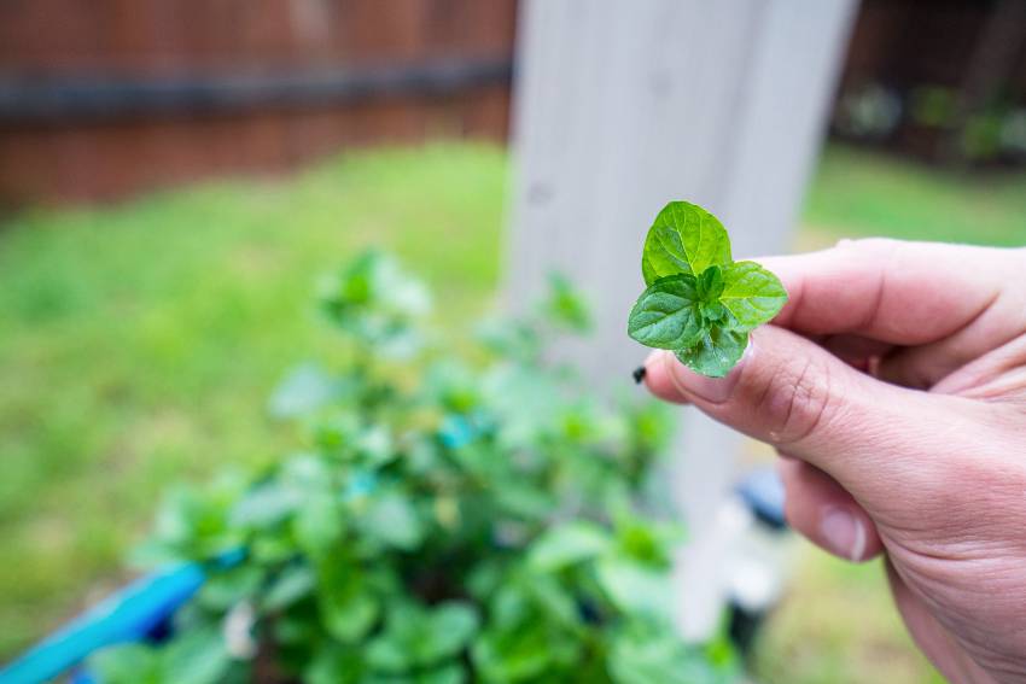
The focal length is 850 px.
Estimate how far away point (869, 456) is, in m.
0.230
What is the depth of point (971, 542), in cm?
22.8
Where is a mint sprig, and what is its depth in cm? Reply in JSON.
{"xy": [700, 292], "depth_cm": 20.8}
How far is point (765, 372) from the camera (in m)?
0.225
